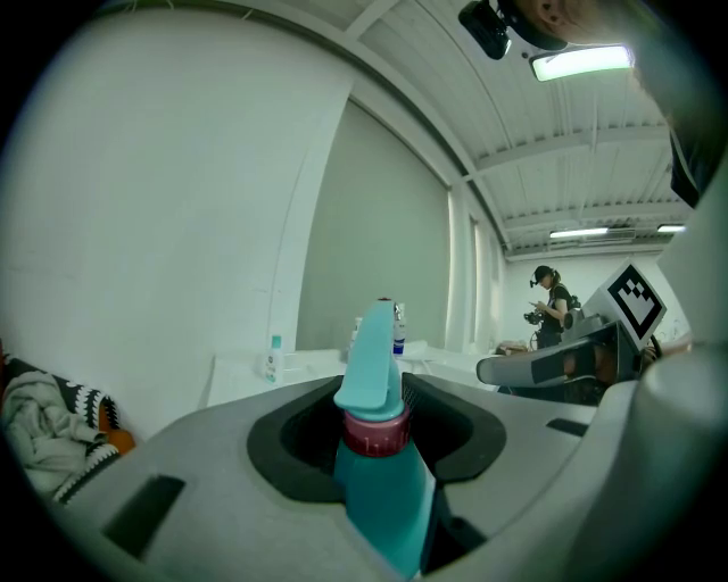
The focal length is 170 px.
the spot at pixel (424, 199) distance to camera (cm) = 145.1
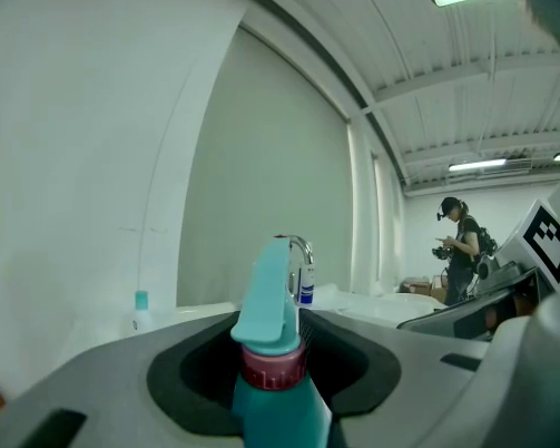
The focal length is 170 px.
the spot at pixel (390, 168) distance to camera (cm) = 284.7
